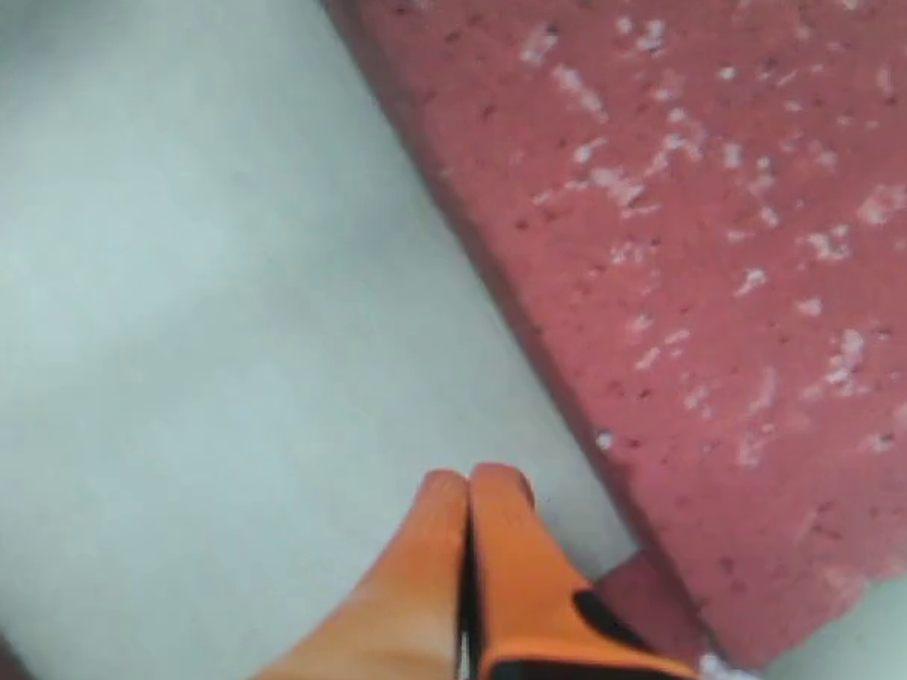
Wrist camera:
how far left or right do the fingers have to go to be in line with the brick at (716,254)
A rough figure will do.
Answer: 35 millimeters to the right
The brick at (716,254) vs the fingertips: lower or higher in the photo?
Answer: higher
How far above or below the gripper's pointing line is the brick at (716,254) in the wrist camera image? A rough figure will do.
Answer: 44 millimeters up
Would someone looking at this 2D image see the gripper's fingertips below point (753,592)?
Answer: no
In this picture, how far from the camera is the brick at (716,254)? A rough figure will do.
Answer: 107 millimeters
